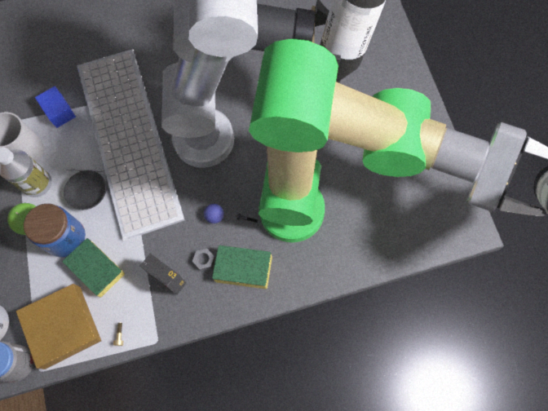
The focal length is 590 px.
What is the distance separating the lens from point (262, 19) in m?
0.925

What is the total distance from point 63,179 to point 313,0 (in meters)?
0.707

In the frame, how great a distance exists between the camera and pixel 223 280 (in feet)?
3.858

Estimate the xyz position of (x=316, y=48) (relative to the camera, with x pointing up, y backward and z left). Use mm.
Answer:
(200, -756, -55)

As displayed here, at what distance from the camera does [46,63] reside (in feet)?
4.587

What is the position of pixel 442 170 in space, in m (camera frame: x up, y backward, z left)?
(0.057, -0.944, -0.272)

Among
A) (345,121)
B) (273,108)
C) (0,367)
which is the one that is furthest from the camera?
(0,367)

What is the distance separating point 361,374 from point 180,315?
914mm

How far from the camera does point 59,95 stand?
1319 mm

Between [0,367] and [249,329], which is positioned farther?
[249,329]

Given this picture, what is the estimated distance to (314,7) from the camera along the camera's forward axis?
0.989 metres

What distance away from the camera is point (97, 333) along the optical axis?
117.4cm

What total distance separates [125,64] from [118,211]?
1.152 ft

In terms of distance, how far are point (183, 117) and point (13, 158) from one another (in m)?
0.351

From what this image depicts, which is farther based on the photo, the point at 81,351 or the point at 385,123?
the point at 81,351

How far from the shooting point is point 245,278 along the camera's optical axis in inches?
45.94

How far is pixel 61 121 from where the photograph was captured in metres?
1.330
